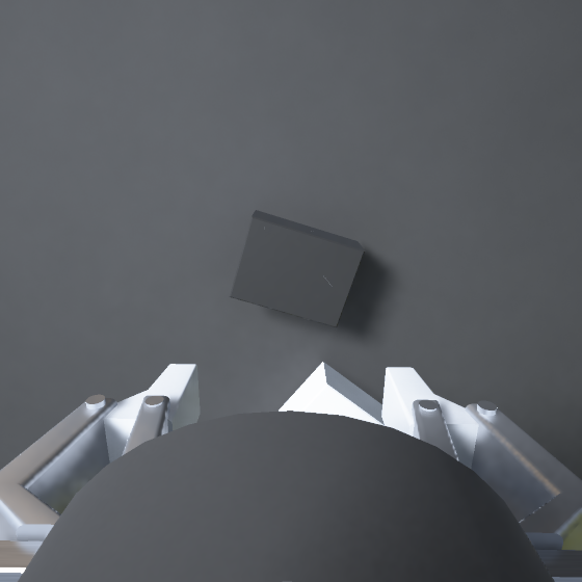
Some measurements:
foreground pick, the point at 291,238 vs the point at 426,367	point at 291,238
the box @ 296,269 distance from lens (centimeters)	23
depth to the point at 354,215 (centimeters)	25
